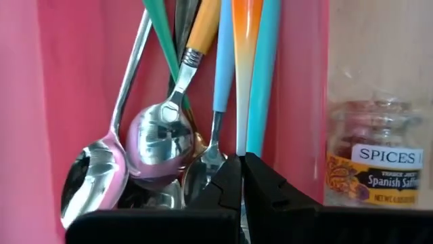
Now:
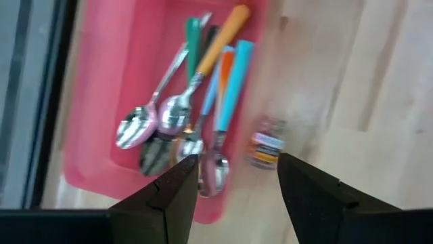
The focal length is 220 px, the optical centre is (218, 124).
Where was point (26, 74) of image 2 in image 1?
out of view
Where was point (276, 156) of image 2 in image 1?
[417, 189]
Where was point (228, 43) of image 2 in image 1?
out of view
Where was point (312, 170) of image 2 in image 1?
on the gripper
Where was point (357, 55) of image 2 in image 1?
out of view
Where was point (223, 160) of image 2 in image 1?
hidden
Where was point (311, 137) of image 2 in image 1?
out of view
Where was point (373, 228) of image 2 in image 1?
on the gripper
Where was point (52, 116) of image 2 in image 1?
out of view
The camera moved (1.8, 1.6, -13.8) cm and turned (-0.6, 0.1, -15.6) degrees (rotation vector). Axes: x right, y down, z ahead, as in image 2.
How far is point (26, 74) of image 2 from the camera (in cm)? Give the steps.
Match in image 1: out of view, so can't triangulate
Estimated depth ≈ 30.3 cm
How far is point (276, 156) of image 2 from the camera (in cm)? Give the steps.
Match in image 1: (417, 189)
Lens distortion: small
With the camera's turn undone = (417, 189) rotated by (0.6, -0.1, 15.6) degrees = (391, 237)
Disparity in x = 391 - 276 = 115 px
Pixels from centre = 391 - 218 = 173 px
Depth = (focal length · move right - pixels from centre · move ahead) / disparity = (220 · 1.8 - 173 · (-13.8)) / 115 = (396 - (-2387.4)) / 115 = 2783.4 / 115 = 24.2 cm
